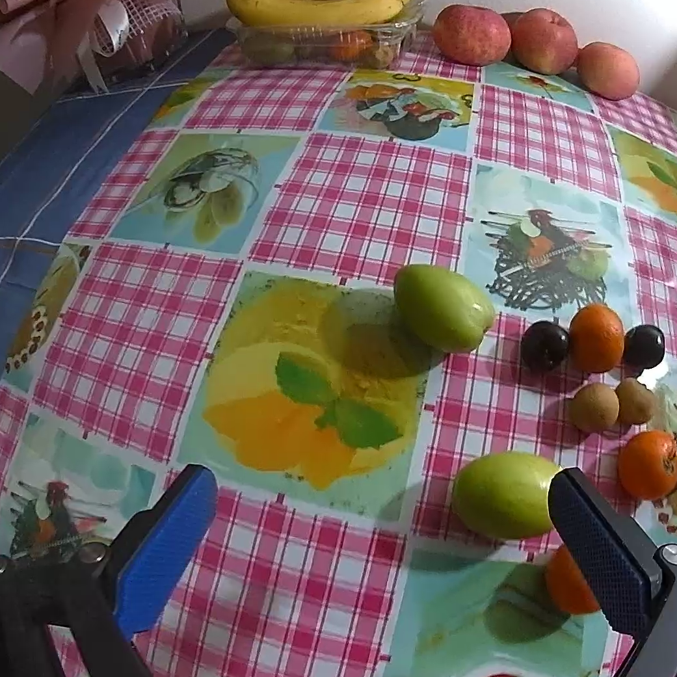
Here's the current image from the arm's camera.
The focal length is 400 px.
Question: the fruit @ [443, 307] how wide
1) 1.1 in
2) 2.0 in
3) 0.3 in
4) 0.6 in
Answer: 2) 2.0 in

